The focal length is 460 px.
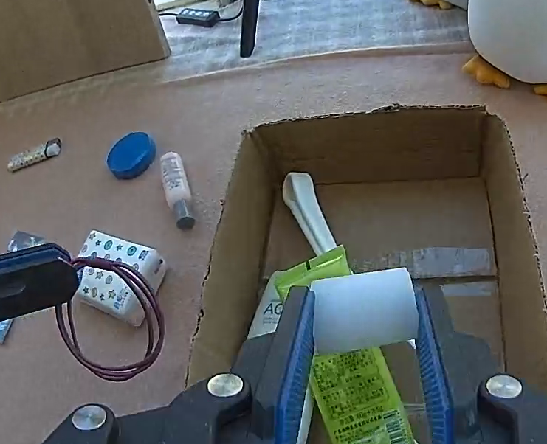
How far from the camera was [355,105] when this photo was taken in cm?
37.8

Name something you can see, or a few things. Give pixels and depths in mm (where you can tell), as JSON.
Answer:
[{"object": "hair ties", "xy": [157, 319]}, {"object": "box", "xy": [531, 223]}, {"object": "white cylinder", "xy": [361, 308], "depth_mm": 111}, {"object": "green tube", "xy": [361, 408], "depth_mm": 215}]

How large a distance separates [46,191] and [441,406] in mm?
473

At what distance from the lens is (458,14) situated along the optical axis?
415 mm

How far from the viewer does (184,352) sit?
302mm

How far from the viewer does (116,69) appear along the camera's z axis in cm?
54.8

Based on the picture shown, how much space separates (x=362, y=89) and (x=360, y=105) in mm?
22

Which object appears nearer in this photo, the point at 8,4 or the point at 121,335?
the point at 121,335

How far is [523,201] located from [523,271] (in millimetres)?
37

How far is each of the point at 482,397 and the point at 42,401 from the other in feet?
1.15

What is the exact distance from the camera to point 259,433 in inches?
2.82

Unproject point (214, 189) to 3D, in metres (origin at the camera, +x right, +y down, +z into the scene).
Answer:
(-0.049, -0.026, 0.374)

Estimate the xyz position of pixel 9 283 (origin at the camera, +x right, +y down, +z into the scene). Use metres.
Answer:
(-0.089, 0.022, 0.133)

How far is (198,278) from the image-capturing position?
0.33 m

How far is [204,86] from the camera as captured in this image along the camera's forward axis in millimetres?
460

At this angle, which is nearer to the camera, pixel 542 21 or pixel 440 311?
pixel 440 311

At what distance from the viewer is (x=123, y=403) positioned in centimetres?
29.4

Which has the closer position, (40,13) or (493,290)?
(493,290)
